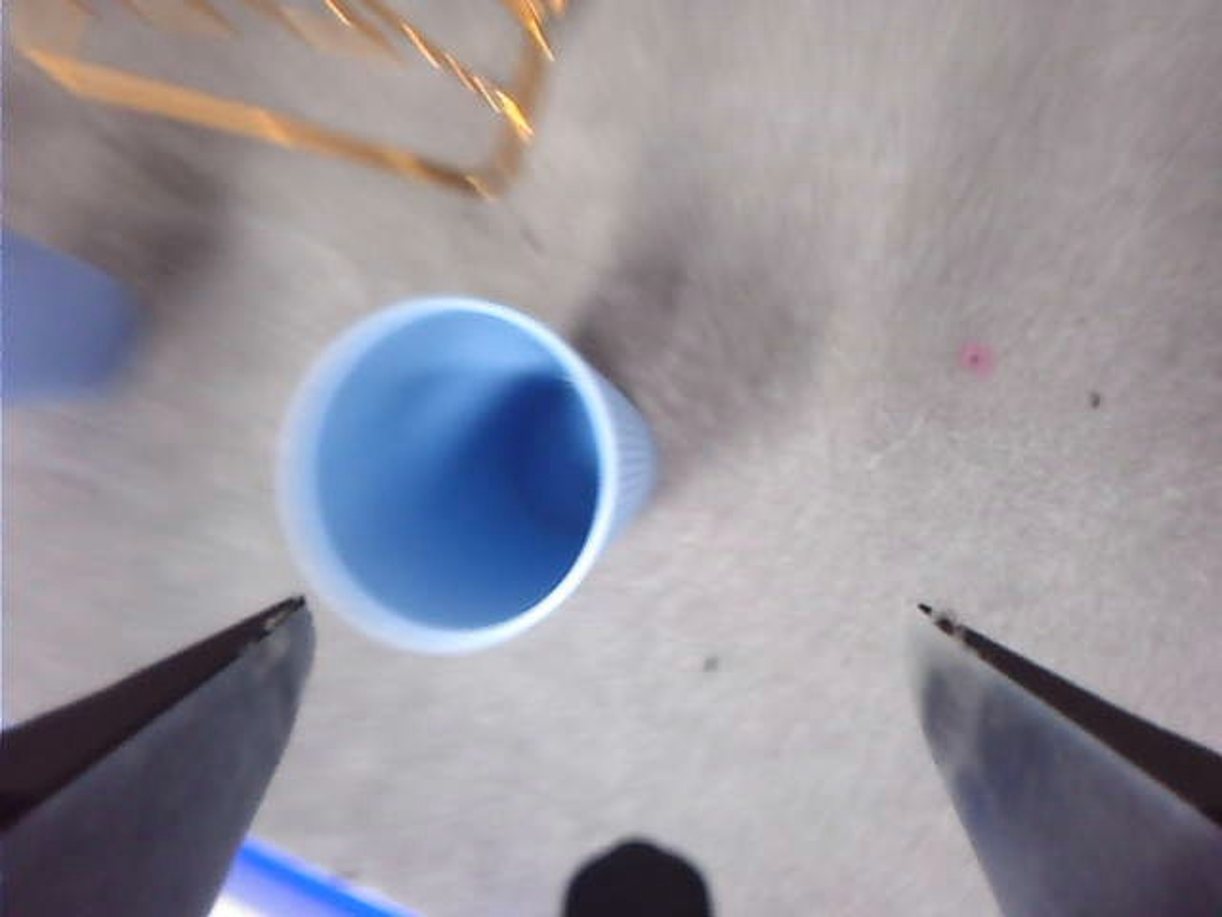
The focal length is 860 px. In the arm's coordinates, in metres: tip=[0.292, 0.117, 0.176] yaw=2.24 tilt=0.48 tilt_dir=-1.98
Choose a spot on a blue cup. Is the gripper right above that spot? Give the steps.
Blue cup: pixel (464, 467)
Spot straight below the gripper: (738, 554)
Offset right in the picture ≈ -0.082 m
Offset up in the picture ≈ 0.028 m
Picture right, in the arm's axes = (cos(yaw), sin(yaw)) = (cos(2.24), sin(2.24)) = (-0.620, 0.784)
Picture up, in the arm's axes = (-sin(yaw), cos(yaw)) = (-0.784, -0.620)
Move = offset right × picture right + offset up × picture up = -0.082 × (-0.620, 0.784) + 0.028 × (-0.784, -0.620) = (0.029, -0.082) m
Target = tip + move = (0.292, 0.117) + (0.029, -0.082) = (0.321, 0.035) m
Distance to move = √(0.029² + (-0.082)²) = 0.087 m
Lined up (within 0.02 m)? 0.087 ≥ 0.02, so no
